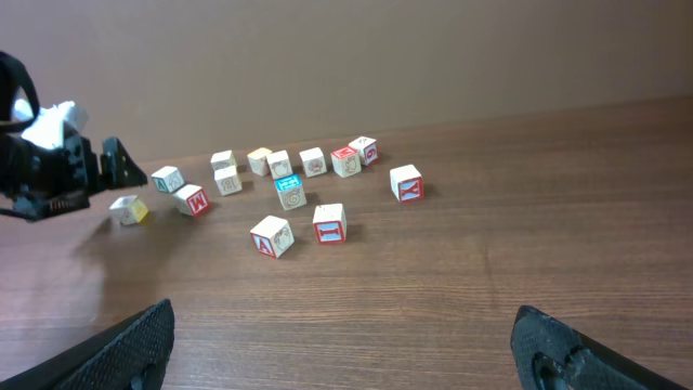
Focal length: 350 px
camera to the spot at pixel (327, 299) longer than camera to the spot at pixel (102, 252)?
Nope
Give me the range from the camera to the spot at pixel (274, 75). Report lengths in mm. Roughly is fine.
Along the camera's viewing axis, the spot at pixel (274, 75) is 563mm out.
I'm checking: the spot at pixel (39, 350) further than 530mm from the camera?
Nope
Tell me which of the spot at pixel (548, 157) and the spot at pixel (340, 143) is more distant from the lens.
In terms of distance to the camera, between the spot at pixel (548, 157) and the spot at pixel (340, 143) the larger belongs to the spot at pixel (340, 143).
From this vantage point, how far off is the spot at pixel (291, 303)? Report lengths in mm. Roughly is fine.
From the viewpoint of this photo, the spot at pixel (291, 303) is 313mm away.
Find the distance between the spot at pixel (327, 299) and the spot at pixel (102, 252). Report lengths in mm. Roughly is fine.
Measured in 3D, the distance from the spot at pixel (327, 299) to the spot at pixel (102, 252) is 314mm.
